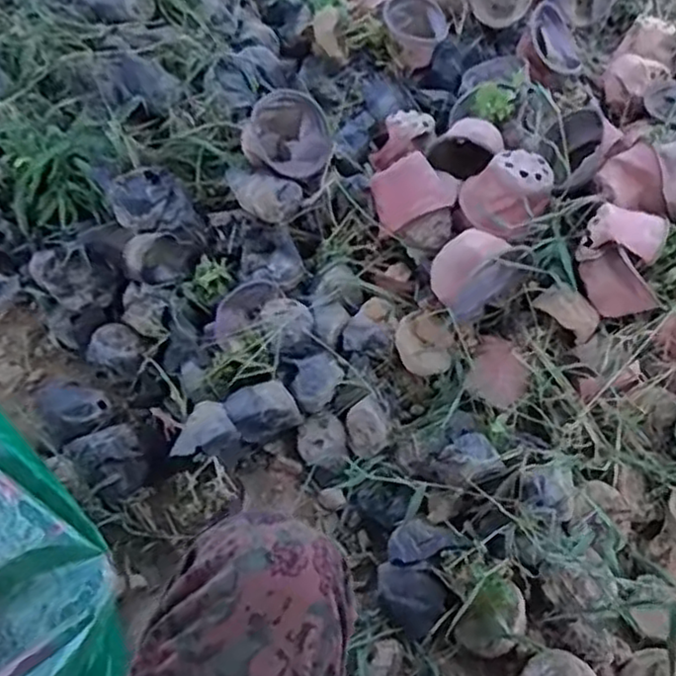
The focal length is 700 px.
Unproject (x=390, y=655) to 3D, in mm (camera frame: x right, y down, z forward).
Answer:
(51, 305, 650)

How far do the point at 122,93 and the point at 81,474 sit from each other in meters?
0.534

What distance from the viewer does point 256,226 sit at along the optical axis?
2.938ft

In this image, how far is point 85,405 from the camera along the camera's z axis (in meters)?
0.826

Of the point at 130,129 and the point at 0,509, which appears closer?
the point at 0,509

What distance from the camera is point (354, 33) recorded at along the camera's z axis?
1102mm

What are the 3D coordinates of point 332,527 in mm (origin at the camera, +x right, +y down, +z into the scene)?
(-4, 209, 761)

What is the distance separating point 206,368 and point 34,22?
578 mm

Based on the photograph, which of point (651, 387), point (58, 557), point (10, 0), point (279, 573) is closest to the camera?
point (279, 573)

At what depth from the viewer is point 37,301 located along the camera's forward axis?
91.6 cm

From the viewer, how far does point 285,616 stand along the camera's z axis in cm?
37.9

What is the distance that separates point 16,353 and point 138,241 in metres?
0.209

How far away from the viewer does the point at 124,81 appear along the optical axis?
3.381 feet

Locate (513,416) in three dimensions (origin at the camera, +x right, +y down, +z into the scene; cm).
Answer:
(19.6, 8.8, 75.5)

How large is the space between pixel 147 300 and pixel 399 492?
38.4 centimetres

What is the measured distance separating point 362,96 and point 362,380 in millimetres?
490

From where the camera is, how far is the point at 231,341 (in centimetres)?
81.3

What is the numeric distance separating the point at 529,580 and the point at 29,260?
2.332ft

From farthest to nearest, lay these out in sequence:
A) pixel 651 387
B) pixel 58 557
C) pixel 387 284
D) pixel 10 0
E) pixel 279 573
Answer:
pixel 10 0, pixel 387 284, pixel 651 387, pixel 58 557, pixel 279 573

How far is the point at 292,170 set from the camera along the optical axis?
931mm

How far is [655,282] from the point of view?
29.33 inches

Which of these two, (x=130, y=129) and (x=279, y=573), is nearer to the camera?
(x=279, y=573)

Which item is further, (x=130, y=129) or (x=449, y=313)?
(x=130, y=129)
